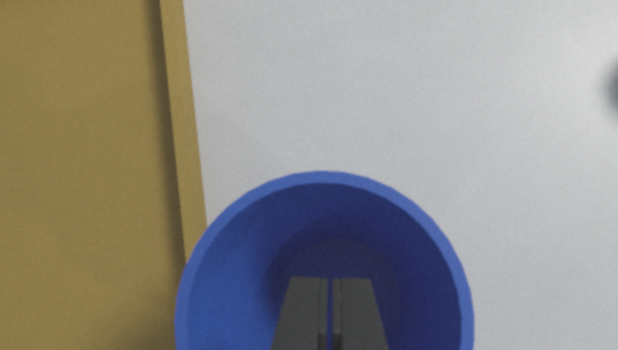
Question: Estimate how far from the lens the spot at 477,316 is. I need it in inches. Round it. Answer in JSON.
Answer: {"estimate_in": 9}

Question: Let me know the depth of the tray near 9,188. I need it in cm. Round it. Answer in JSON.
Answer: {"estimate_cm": 25}

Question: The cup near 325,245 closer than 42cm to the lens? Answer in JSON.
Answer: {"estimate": true}

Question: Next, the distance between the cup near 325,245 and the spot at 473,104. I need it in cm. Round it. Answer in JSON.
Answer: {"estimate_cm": 8}

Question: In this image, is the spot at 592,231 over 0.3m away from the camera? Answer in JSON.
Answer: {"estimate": false}

